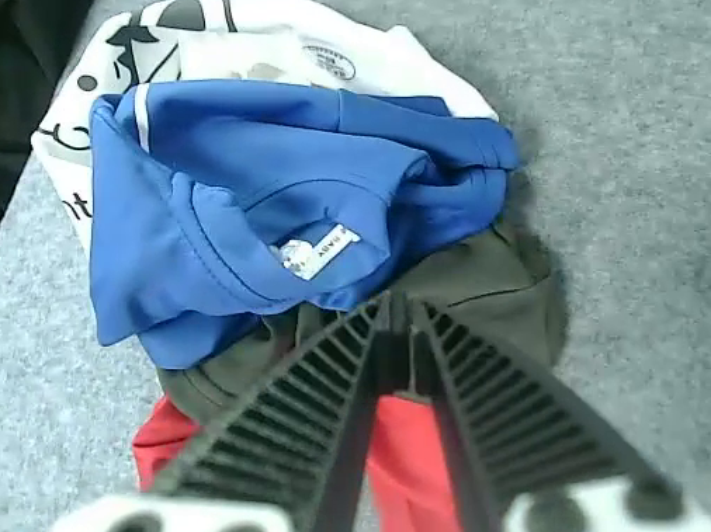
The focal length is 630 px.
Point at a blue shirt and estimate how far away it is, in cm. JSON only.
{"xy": [280, 202], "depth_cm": 28.8}
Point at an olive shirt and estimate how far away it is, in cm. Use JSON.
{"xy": [482, 292], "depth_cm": 30.1}
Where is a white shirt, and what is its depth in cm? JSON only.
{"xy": [266, 41], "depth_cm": 32.9}
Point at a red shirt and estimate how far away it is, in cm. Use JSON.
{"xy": [406, 459], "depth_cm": 28.3}
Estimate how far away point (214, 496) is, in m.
0.08
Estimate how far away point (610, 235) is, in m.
0.34
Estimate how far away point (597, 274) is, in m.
0.33
